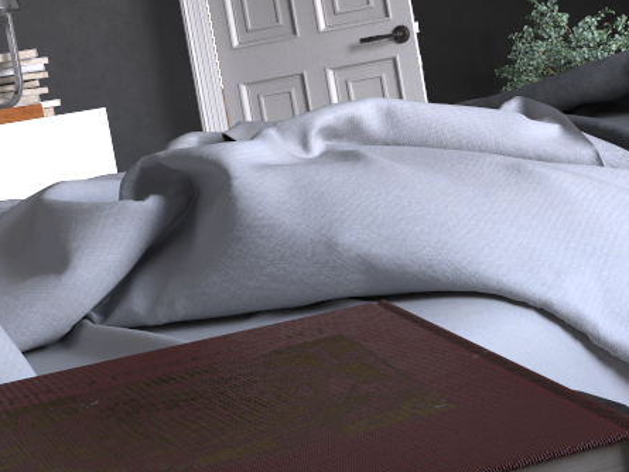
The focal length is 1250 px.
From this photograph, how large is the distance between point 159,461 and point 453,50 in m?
6.79

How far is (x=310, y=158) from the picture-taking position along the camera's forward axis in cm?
172

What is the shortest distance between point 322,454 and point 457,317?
3.02 ft

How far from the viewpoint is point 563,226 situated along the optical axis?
1.54 metres

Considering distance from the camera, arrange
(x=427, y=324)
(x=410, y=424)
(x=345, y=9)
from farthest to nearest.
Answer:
(x=345, y=9) > (x=427, y=324) > (x=410, y=424)

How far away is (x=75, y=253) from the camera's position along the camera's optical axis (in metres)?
1.55

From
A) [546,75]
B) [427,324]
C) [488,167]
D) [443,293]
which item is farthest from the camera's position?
[546,75]

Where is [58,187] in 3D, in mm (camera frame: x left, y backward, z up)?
(351, -1745, 68)

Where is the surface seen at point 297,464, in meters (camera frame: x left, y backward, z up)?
(0.01, -0.48, -0.09)

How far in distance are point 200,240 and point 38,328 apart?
0.22 m

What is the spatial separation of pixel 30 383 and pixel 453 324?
28.7 inches

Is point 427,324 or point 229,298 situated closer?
point 427,324

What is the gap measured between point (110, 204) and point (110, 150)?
3305mm

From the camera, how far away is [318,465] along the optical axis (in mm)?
474

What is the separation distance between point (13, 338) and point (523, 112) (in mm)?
824

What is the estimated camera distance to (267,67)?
19.2 ft

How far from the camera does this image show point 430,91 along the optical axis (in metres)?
7.01

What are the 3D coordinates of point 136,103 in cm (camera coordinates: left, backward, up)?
(80, -569, 60)

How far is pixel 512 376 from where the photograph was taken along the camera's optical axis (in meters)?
0.55

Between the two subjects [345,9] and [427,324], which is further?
[345,9]

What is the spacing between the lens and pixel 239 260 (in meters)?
1.49

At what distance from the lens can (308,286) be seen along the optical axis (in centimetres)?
147

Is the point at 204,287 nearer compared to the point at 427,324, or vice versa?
the point at 427,324
